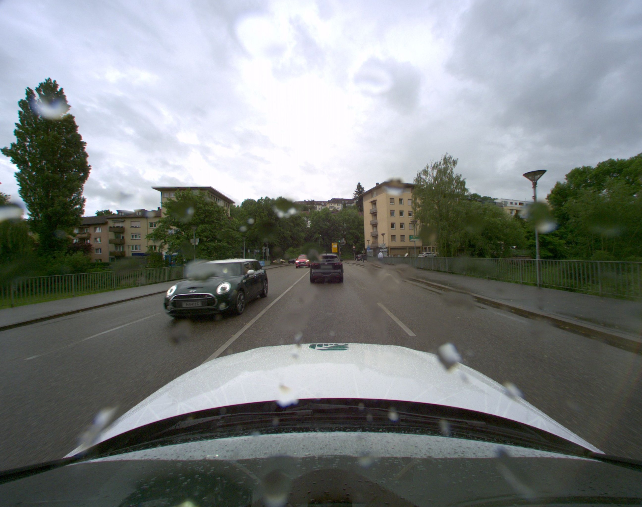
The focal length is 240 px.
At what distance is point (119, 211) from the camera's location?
58.8m

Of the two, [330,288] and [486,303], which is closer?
[486,303]

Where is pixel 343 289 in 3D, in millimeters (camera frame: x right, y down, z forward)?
(768, 1562, 10281)

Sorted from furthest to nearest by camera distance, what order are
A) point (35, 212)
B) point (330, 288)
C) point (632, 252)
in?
1. point (35, 212)
2. point (632, 252)
3. point (330, 288)

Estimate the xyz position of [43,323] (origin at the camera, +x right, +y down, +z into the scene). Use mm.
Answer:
(-7582, 1902, 6453)

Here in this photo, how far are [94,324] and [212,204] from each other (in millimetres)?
41494

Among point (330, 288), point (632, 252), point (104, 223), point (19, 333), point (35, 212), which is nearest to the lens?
point (19, 333)

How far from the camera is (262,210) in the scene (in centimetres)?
5360

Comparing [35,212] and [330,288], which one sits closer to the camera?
[330,288]

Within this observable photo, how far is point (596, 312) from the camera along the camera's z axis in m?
5.22

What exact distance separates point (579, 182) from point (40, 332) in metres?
83.4

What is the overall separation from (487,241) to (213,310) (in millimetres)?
49186

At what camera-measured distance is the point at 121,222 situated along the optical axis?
58233 millimetres

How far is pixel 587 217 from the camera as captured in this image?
35.9 meters

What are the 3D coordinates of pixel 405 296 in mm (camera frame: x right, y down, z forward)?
(2755, 1516, 8239)

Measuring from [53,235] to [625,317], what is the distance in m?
66.4

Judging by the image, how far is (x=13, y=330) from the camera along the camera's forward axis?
5870 mm

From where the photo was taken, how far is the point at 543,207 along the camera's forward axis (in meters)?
77.9

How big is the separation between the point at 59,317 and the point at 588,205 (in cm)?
5219

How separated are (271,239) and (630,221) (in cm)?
5773

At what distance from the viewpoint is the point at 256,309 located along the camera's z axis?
675 centimetres

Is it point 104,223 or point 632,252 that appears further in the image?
point 104,223

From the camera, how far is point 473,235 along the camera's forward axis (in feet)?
131
